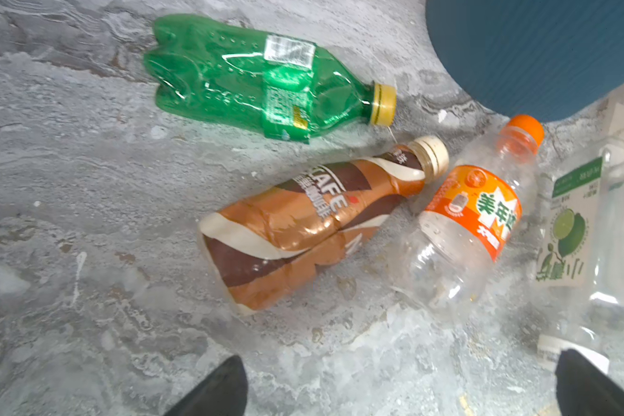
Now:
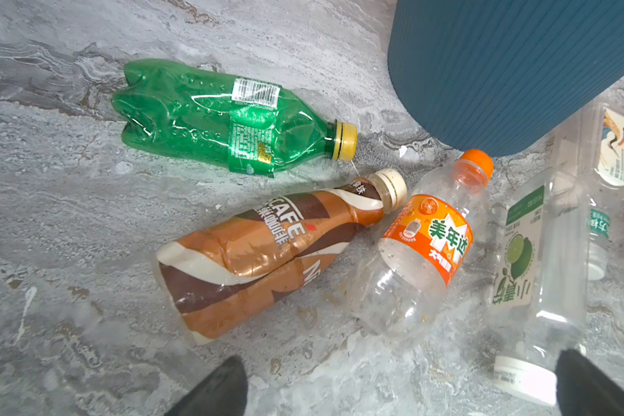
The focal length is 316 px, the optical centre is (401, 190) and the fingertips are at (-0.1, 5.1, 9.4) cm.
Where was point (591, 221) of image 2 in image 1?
out of view
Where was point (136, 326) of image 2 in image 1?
[182, 292]
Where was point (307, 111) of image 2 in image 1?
[342, 71]
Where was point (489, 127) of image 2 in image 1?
[539, 91]
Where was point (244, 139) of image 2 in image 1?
[278, 103]
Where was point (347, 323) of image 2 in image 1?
[386, 295]
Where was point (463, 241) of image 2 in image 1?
[512, 216]
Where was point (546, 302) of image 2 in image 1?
[600, 283]
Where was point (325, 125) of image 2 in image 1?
[362, 88]
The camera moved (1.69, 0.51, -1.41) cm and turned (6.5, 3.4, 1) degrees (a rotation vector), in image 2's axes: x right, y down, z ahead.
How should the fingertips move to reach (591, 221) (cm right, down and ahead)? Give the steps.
Match in image 1: out of view, so can't triangulate
Estimated depth ~ 26.5 cm
Right of the camera ~ 16.0 cm
Down from the camera ~ 2.4 cm
From the fingertips = (right, down, depth) - fingertips = (16.0, 2.4, 26.5) - (-0.1, 5.1, 9.4) = (16.1, -2.7, 17.1) cm
Would closing now pinch that exact spot? no
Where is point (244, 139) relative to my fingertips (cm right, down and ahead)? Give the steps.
Match in image 1: (278, 103)
Lens distortion: small
Corrected for the turn = (278, 103) rotated by (-6.5, -3.4, -1) degrees = (258, 141)
Parallax in x = 258 - 244 = 14 px
Pixels from centre = 258 - 401 = -143 px
Depth = (focal length * move right - pixels from centre * move ahead) / parallax = (316 * 1.69 - (-143) * (-1.41)) / 14 = (534.04 - 201.63) / 14 = 332.41 / 14 = 23.7 cm
Right of the camera ~ -11.8 cm
Down from the camera ~ -3.6 cm
From the fingertips = (right, down, depth) - fingertips = (-11.8, -3.6, 23.7) - (-0.1, 5.1, 9.4) = (-11.7, -8.7, 14.3) cm
Would closing now pinch that exact spot? no
